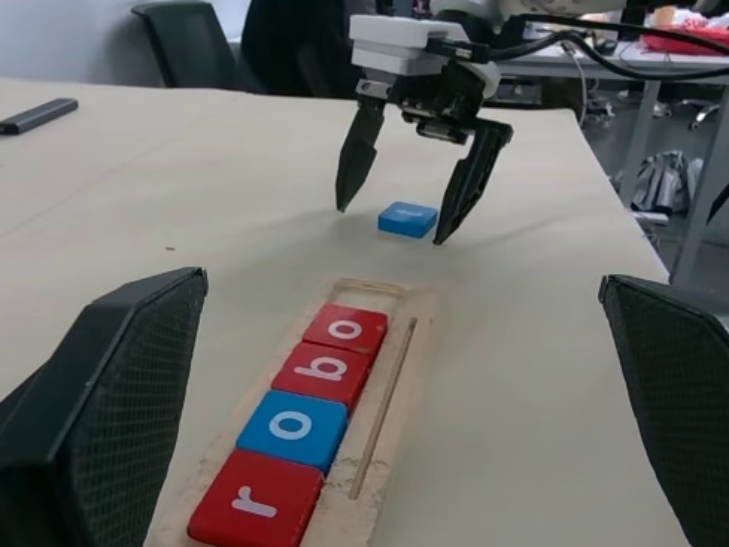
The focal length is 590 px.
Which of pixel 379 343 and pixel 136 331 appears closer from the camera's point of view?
pixel 136 331

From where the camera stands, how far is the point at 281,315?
32.5 centimetres

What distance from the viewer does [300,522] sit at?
190 millimetres

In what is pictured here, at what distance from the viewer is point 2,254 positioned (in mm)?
383

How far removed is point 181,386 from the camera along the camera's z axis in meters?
0.09

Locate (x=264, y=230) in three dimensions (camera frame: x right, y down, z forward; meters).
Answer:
(-0.070, -0.031, 0.418)

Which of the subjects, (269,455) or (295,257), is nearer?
(269,455)

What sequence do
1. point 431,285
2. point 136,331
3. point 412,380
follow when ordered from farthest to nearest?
point 431,285 → point 412,380 → point 136,331

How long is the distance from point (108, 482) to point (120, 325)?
0.059 feet

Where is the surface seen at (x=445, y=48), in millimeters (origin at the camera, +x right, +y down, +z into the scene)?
(46, -128, 331)

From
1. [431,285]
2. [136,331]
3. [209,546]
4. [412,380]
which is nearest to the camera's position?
[136,331]

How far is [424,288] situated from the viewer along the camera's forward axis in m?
0.35

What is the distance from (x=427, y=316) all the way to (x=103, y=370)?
257mm

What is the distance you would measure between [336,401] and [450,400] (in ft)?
0.20

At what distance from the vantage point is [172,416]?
0.09 m

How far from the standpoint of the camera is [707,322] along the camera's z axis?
0.07m

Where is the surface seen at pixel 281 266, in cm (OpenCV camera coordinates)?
(-5.2, -0.5, 37.2)

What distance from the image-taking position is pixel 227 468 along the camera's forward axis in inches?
8.13

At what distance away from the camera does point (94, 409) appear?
0.204 feet

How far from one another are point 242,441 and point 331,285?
142 millimetres

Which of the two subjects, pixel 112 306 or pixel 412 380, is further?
pixel 412 380

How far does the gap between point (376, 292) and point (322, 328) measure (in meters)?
0.06

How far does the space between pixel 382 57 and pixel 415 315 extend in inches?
6.15
